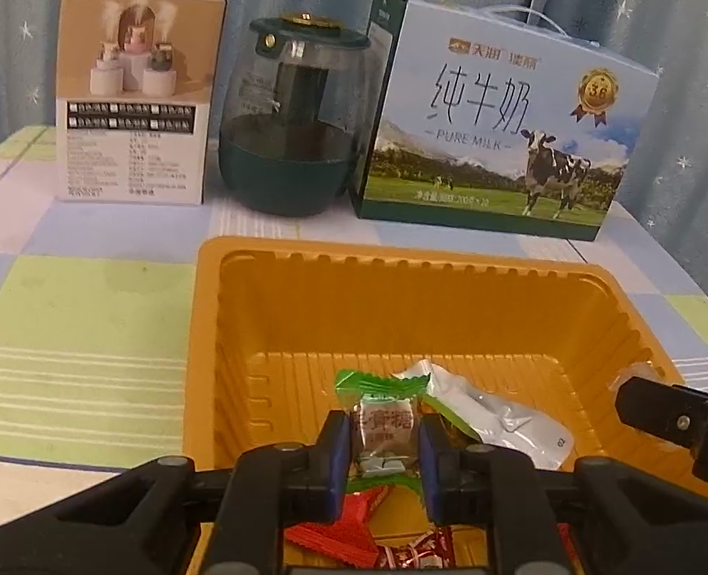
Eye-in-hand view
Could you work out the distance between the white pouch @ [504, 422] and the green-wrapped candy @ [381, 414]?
14.3 centimeters
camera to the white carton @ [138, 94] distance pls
37.9 centimeters
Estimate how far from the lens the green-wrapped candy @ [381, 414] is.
14.6 centimeters
